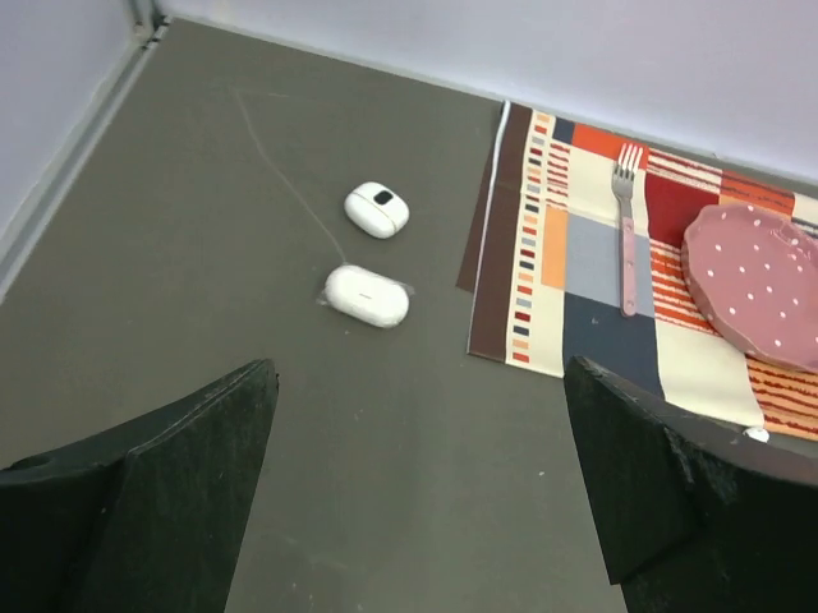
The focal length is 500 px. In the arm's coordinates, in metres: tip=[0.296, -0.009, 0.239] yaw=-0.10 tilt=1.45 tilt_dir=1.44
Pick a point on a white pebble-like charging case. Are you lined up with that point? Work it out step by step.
White pebble-like charging case: at (355, 293)
Where the gripper would land if it went straight down: (346, 511)
Error right in the image: about -0.008 m
Error up in the image: about 0.153 m
Image right, in the arm's axes = (cos(yaw), sin(yaw)) = (cos(-0.10), sin(-0.10)) = (0.995, -0.100)
Image up, in the arm's axes = (-sin(yaw), cos(yaw)) = (0.100, 0.995)
Move = error right * image right + error up * image up = -0.008 * (0.995, -0.100) + 0.153 * (0.100, 0.995) = (0.007, 0.153) m
Target = tip + move = (0.296, -0.009) + (0.007, 0.153) = (0.303, 0.144) m
Distance to move = sqrt(0.007^2 + 0.153^2) = 0.153 m
Lined up (within 0.02 m)? 0.153 >= 0.02, so no
